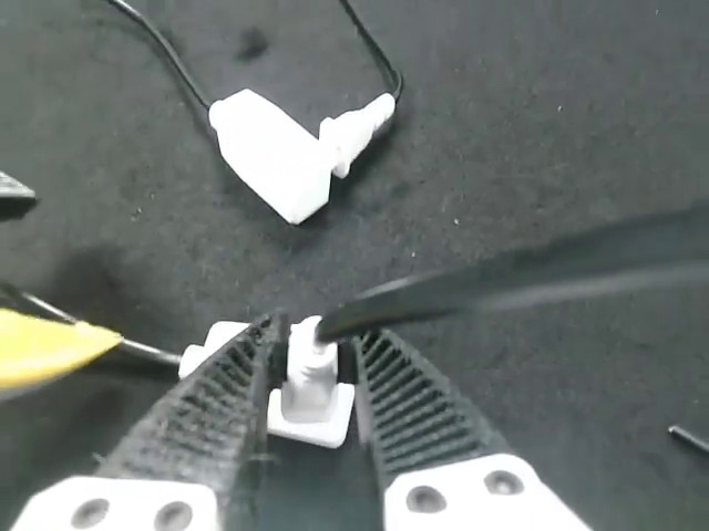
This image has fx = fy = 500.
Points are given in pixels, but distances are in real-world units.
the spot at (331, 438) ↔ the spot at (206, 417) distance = 76mm
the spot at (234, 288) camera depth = 188mm
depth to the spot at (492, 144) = 231mm
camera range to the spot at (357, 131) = 206mm
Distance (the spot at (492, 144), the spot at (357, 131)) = 67mm
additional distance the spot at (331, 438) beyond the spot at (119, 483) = 85mm
